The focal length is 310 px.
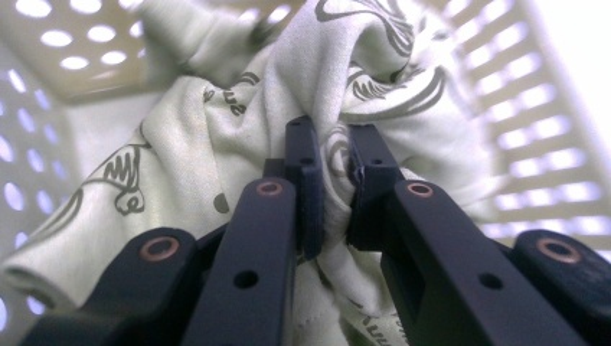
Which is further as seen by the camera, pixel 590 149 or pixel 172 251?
pixel 590 149

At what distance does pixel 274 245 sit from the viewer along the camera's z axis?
62 mm

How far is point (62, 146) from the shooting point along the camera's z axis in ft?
0.446

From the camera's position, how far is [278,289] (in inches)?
2.06

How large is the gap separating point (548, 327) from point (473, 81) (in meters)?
0.148

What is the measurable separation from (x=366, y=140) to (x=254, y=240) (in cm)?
4.7

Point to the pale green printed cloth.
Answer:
(216, 166)

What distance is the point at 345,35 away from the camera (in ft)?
0.308

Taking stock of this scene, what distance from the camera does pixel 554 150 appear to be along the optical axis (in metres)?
0.140

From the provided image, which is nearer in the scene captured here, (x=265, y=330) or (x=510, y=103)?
(x=265, y=330)

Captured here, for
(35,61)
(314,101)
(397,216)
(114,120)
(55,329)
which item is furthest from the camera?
(114,120)

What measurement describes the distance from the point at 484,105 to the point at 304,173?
129mm

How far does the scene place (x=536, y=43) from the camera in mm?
136

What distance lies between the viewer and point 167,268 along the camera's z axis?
58 mm

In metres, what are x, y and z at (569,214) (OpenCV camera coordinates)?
(0.120, 0.019, 0.140)

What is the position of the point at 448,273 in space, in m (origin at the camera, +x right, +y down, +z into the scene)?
(0.026, 0.018, 0.056)

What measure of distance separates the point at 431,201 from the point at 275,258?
0.136ft

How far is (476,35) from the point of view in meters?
0.158
